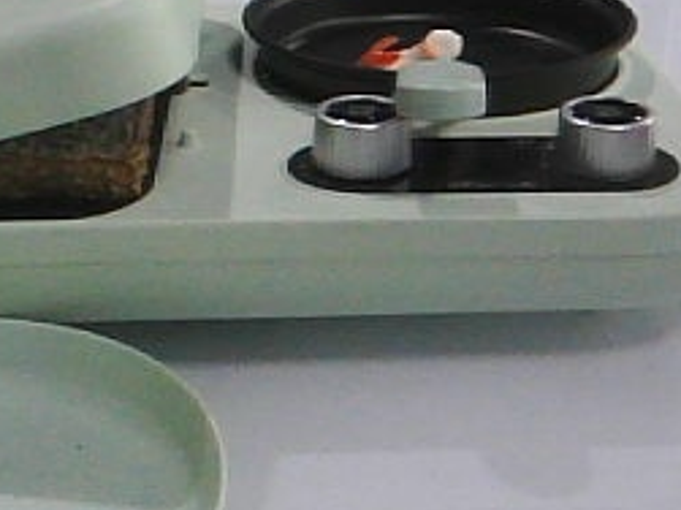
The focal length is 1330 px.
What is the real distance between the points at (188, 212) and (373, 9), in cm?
24.0
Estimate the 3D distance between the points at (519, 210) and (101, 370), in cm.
14.3
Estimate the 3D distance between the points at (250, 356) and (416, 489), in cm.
9.6
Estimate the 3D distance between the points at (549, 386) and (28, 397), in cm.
17.1
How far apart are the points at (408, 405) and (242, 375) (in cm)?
5.9
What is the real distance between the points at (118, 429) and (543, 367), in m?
0.148
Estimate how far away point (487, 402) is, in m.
0.438
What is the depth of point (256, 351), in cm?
47.2
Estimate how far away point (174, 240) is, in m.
0.424
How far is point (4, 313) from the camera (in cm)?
43.2
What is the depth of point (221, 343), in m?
0.477
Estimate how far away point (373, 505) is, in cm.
38.9
